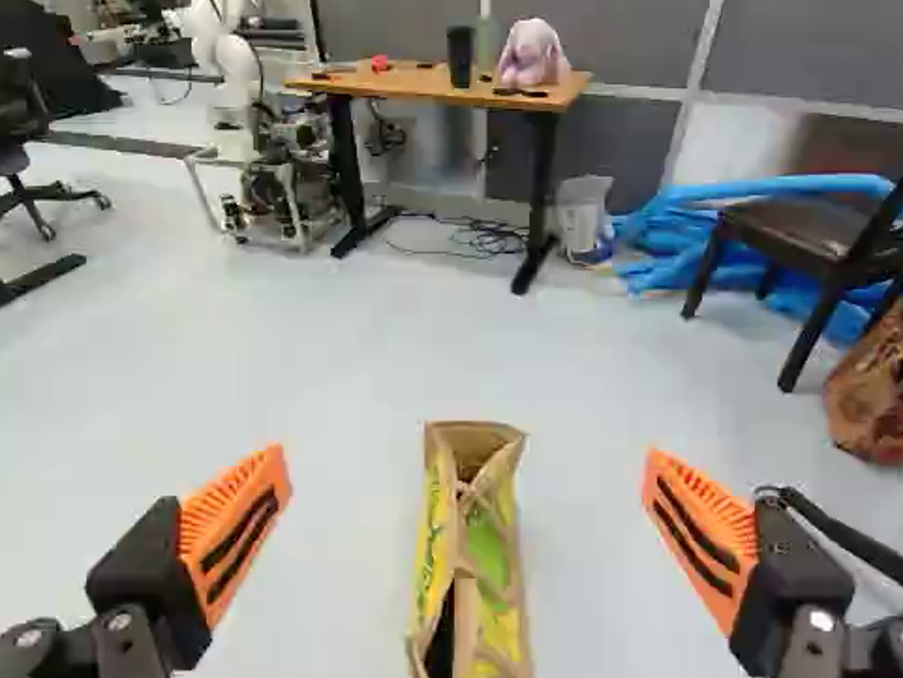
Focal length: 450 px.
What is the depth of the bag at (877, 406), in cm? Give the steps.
Physical span ≈ 36.6 cm
Edge pixels: (867, 332), (886, 464)
Span in the image = √((886 − 867)² + (464 − 332)²) = 133 px
Distance from the camera = focal length × physical span / span in the image = 450 × 36.6 / 133 = 123.8 cm
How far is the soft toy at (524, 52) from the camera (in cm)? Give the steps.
Physical span ≈ 20.0 cm
Edge pixels: (499, 56), (560, 48)
Span in the image = √((560 − 499)² + (56 − 48)²) = 62 px
Distance from the camera = focal length × physical span / span in the image = 450 × 20.0 / 62 = 145.2 cm
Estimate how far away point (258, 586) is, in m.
0.958
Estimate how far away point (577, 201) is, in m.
1.844
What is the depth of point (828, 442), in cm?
123.2
